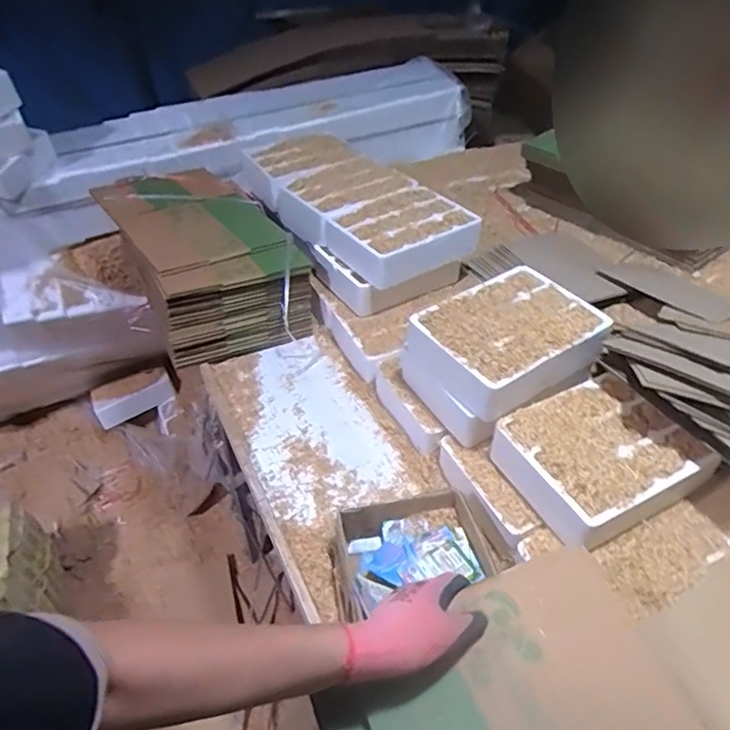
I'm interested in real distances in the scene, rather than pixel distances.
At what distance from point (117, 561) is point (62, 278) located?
0.81 meters

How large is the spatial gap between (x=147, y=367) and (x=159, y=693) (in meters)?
1.47

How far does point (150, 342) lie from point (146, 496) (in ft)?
1.51

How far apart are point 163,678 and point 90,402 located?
5.019ft

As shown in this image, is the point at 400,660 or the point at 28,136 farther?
the point at 28,136

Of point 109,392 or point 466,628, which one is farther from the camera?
point 109,392

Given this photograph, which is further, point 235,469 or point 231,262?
point 235,469

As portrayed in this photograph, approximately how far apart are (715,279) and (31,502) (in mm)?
1849

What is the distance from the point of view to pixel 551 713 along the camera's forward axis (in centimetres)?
52.1

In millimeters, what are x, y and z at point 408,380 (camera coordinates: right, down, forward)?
(71, 25, 921)

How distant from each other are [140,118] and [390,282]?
0.94 m

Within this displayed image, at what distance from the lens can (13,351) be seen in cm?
145.4

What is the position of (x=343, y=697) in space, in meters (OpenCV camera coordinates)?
(-0.020, 0.305, 0.521)

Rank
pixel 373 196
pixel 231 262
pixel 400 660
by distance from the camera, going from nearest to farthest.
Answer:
pixel 400 660
pixel 231 262
pixel 373 196

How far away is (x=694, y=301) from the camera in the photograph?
1094mm

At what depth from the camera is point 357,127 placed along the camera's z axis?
1590 mm

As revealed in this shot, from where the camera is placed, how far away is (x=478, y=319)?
2.697 feet

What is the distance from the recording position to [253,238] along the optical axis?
113.3 centimetres

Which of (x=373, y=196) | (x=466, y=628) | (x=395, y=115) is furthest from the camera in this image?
(x=395, y=115)

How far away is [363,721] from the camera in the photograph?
20.06 inches

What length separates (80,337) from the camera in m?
1.49

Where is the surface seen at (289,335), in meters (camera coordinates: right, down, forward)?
(-0.148, -0.057, 1.107)

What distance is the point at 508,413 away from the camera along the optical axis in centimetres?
78.3
